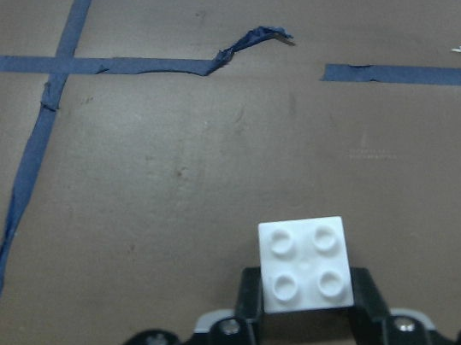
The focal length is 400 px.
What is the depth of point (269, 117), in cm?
19.1
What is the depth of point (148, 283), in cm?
16.3
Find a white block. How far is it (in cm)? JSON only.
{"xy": [304, 268], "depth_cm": 14.4}
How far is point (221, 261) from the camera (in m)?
0.165
